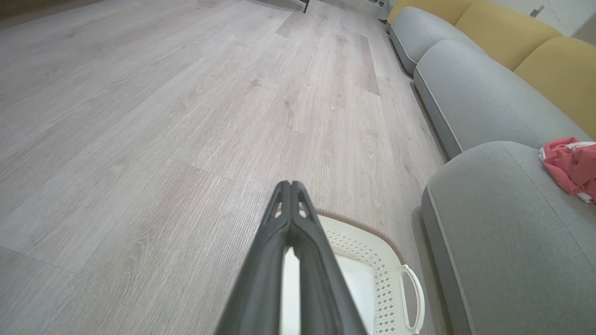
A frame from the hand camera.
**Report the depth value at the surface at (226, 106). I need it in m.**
0.835 m.

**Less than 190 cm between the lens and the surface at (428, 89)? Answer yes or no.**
Yes.

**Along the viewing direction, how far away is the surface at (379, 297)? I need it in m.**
0.451 m.

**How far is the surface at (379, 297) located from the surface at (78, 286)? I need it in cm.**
56.0 cm.

